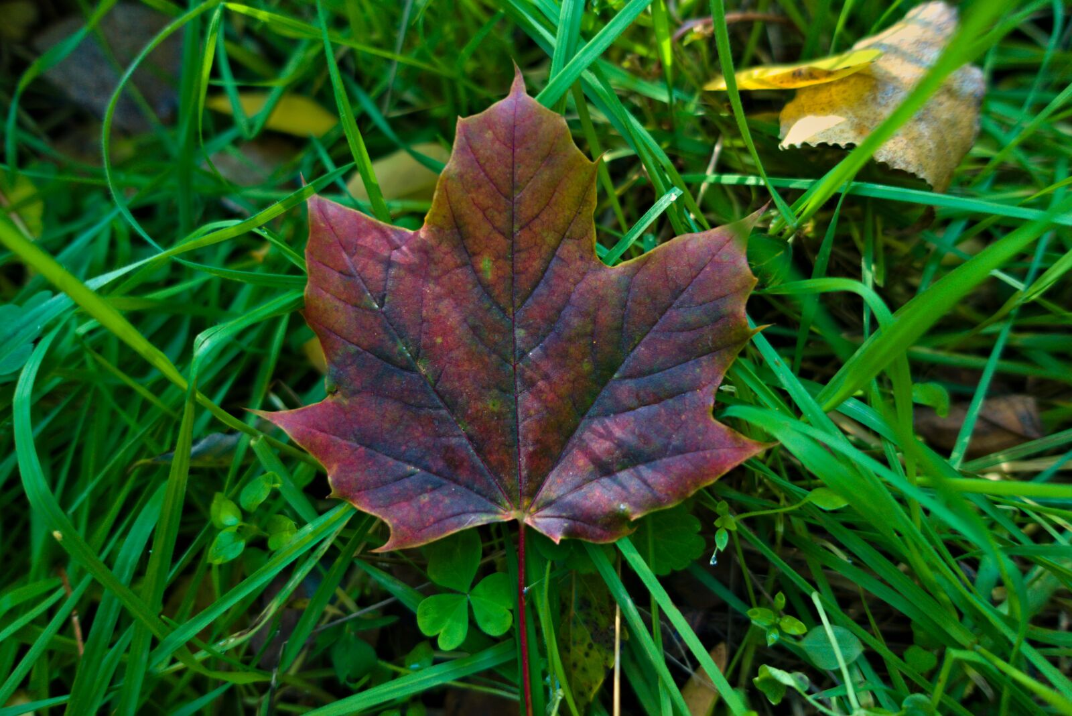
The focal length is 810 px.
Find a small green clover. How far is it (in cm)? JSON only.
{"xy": [463, 598], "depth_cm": 18.4}
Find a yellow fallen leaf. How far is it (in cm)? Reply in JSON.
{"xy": [800, 72], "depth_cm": 20.4}
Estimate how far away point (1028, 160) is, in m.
0.23
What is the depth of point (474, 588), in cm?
18.5
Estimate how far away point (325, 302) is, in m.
0.17
